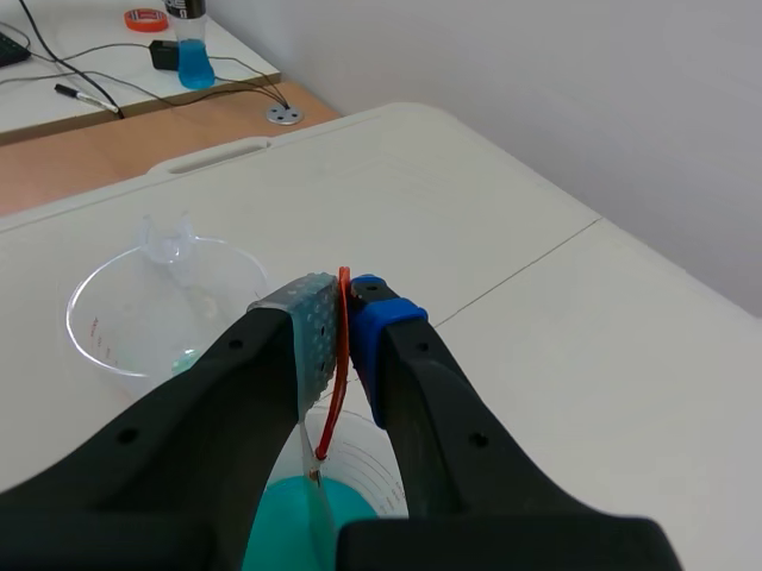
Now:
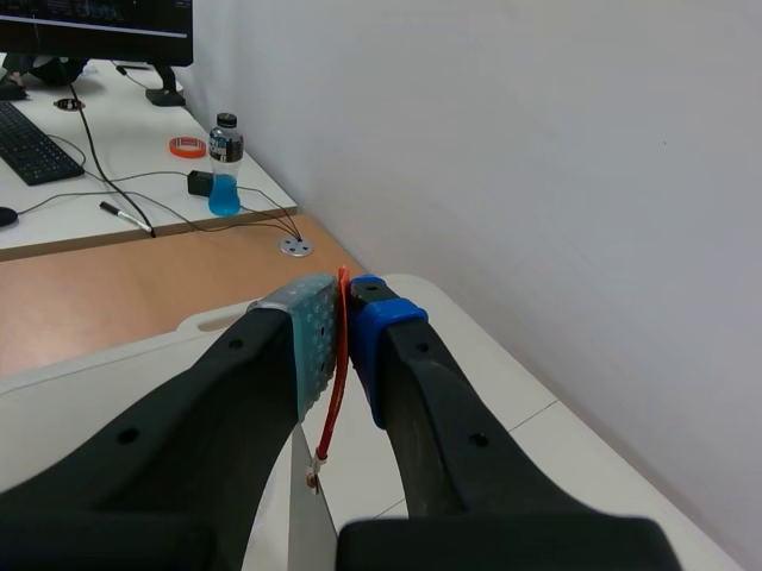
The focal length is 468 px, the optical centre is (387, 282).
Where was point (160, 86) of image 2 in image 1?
out of view
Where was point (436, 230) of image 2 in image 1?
[439, 61]
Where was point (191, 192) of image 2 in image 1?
[157, 66]
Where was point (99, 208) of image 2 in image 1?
[54, 92]
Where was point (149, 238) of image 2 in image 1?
[117, 119]
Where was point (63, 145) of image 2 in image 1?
[2, 29]
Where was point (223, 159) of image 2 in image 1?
[183, 15]
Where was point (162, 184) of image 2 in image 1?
[122, 60]
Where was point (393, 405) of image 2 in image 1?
on the gripper
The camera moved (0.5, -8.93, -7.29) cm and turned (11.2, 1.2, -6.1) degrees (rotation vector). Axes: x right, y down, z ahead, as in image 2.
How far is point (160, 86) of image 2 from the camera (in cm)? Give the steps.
Match in image 1: out of view, so can't triangulate
Estimated depth: about 151.9 cm
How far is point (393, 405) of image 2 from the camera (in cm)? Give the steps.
Match in image 1: it moves with the camera, so can't triangulate
Estimated depth: about 9.5 cm
